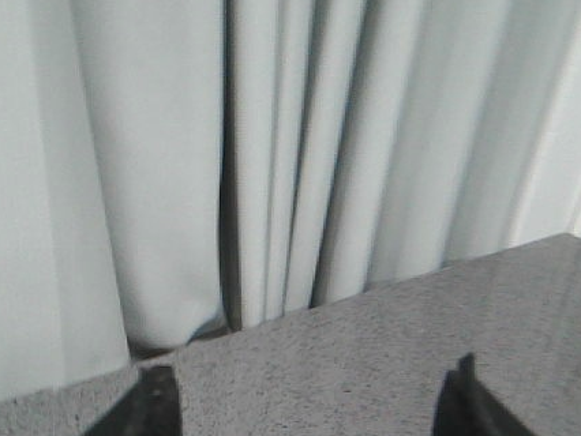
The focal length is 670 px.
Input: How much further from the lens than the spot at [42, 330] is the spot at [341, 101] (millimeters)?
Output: ~98 millimetres
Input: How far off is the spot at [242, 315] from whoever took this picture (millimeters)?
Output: ~627 millimetres
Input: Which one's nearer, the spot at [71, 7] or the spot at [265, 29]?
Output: The spot at [71, 7]
